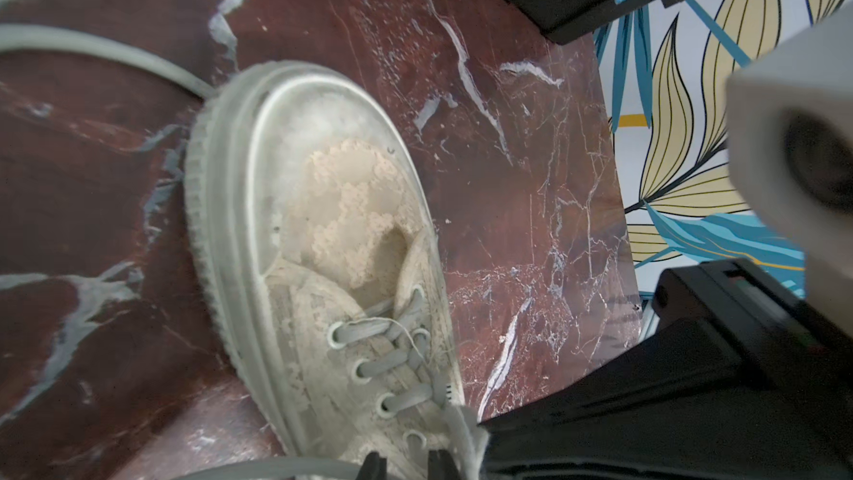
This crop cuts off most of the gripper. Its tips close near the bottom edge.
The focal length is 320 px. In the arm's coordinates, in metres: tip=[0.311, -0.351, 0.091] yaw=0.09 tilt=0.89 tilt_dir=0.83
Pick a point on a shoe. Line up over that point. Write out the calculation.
Shoe: at (313, 236)
Where the gripper would land: (364, 441)
Error right in the image ≈ -0.014 m
Error up in the image ≈ 0.068 m
Image right, in the arm's axes = (cos(yaw), sin(yaw)) = (cos(0.09), sin(0.09)) = (0.996, 0.090)
Image up, in the arm's axes = (-sin(yaw), cos(yaw)) = (-0.090, 0.996)
Move = error right × image right + error up × image up = -0.014 × (0.996, 0.090) + 0.068 × (-0.090, 0.996) = (-0.020, 0.066) m
Goal = tip + move = (0.311, -0.351) + (-0.020, 0.066) = (0.291, -0.285) m
Distance to move = √((-0.020)² + 0.066²) = 0.069 m
Lined up before moving (within 0.02 m)? 0.069 ≥ 0.02, so no
